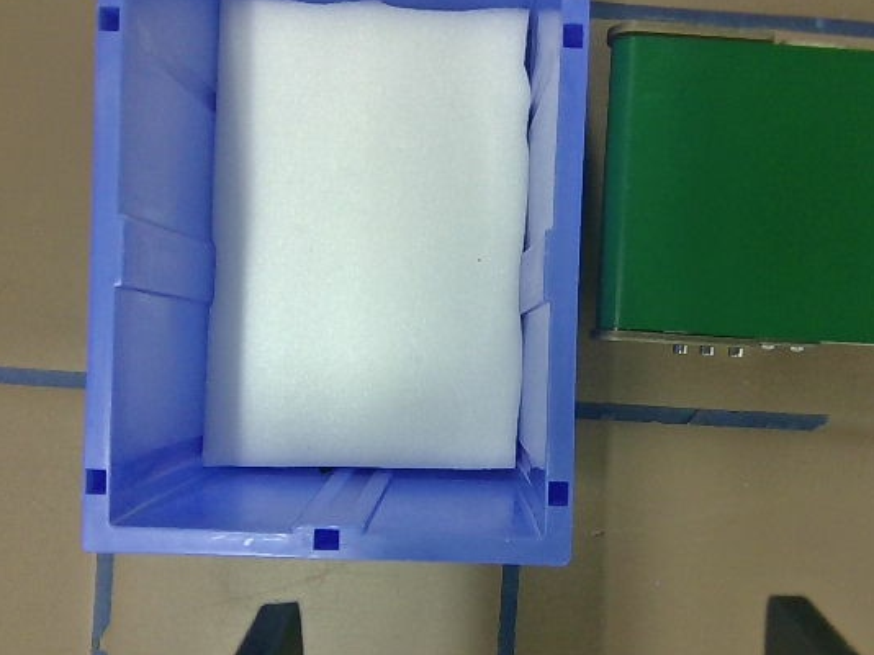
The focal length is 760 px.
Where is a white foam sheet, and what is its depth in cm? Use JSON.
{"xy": [372, 146], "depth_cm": 41.2}
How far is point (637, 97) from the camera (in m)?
0.377
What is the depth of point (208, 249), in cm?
40.0
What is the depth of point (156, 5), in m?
0.335
